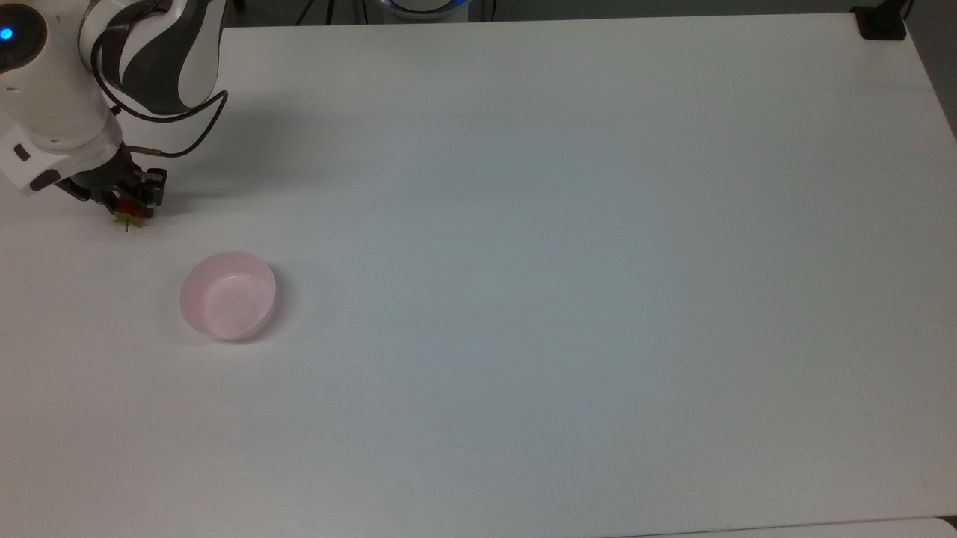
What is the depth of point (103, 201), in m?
0.885
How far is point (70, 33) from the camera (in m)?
0.649
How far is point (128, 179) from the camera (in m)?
0.832
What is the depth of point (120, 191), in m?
0.842
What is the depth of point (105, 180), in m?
0.789
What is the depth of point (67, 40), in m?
0.645
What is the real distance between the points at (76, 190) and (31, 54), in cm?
29.6
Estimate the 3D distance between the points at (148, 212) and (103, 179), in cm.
13.7
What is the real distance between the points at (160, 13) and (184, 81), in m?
0.074
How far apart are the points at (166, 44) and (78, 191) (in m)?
0.317
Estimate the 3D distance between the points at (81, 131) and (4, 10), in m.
0.131
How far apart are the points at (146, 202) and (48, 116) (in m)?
0.246
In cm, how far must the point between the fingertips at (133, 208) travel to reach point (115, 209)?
2.2
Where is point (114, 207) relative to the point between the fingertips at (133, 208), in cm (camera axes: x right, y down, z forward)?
-1.9, -0.1, -1.2
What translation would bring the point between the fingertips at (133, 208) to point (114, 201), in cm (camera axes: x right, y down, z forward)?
-1.8, -0.9, -1.7
